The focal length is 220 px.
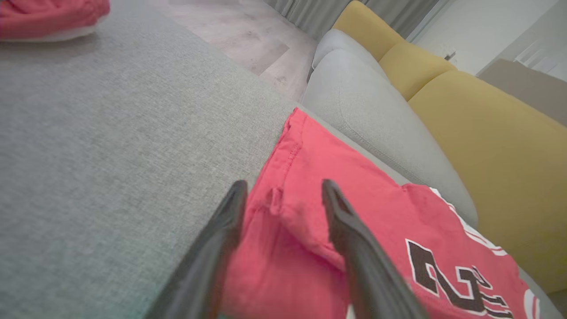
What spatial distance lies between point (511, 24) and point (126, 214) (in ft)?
7.610

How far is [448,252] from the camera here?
0.675ft

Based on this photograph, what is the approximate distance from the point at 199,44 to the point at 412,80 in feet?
5.359

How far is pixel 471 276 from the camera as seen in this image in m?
0.196

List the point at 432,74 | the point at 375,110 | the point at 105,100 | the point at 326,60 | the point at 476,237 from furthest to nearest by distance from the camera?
the point at 432,74
the point at 326,60
the point at 375,110
the point at 476,237
the point at 105,100

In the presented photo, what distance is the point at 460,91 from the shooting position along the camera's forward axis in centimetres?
104.9

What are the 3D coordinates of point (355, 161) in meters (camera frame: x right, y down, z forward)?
(0.082, -0.010, 0.249)

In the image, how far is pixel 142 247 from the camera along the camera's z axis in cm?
9.2

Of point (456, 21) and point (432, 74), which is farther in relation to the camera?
point (456, 21)

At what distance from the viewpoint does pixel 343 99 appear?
1.955ft

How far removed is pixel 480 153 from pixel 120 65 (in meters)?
1.042

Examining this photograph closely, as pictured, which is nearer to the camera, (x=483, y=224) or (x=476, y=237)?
(x=476, y=237)

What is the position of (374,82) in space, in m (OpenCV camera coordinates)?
(0.380, -0.367, 0.905)

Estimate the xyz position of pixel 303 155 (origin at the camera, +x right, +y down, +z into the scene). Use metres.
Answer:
(0.017, -0.012, 0.191)

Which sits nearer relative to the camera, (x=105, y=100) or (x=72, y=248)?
(x=72, y=248)

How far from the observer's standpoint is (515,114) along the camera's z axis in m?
0.746

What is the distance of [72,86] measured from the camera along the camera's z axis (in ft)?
0.402

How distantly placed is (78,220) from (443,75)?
1.681m

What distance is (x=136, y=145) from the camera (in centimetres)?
12.0

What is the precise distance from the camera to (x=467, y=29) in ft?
5.918

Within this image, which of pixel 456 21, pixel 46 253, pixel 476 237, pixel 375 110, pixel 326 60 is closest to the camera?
pixel 46 253

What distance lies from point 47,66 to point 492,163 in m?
1.040

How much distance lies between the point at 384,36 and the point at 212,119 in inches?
107.47
